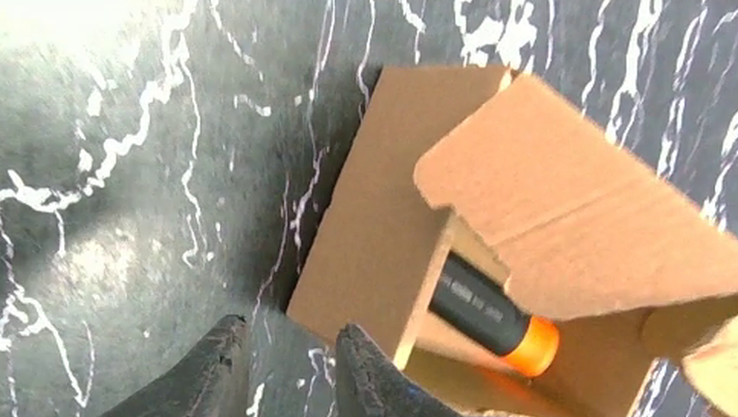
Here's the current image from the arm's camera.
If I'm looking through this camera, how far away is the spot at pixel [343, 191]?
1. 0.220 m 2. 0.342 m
1
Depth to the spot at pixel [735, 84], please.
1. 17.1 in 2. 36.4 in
1
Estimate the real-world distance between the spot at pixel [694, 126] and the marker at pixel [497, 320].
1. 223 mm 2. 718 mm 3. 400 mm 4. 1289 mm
1
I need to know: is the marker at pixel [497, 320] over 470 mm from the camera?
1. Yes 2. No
2
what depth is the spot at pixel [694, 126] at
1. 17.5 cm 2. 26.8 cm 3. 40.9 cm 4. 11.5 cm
3
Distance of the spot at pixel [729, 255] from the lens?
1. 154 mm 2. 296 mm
1
